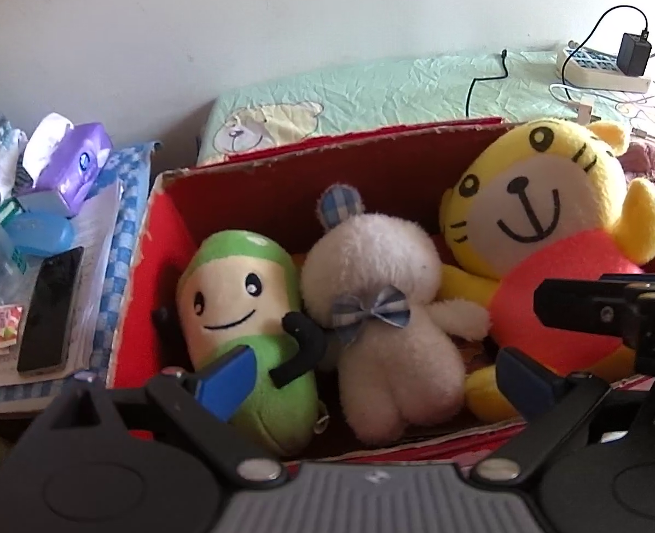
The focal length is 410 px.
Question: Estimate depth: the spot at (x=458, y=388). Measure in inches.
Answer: The estimated depth of the spot at (x=458, y=388) from the camera is 7.0 in.

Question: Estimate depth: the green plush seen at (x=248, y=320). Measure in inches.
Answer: The estimated depth of the green plush seen at (x=248, y=320) from the camera is 7.9 in.

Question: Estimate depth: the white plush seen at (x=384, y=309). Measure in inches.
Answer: The estimated depth of the white plush seen at (x=384, y=309) from the camera is 7.7 in.

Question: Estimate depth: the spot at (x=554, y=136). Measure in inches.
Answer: The estimated depth of the spot at (x=554, y=136) from the camera is 7.7 in.

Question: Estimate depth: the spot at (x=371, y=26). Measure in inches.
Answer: The estimated depth of the spot at (x=371, y=26) from the camera is 21.7 in.

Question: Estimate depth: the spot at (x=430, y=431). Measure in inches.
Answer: The estimated depth of the spot at (x=430, y=431) from the camera is 7.2 in.

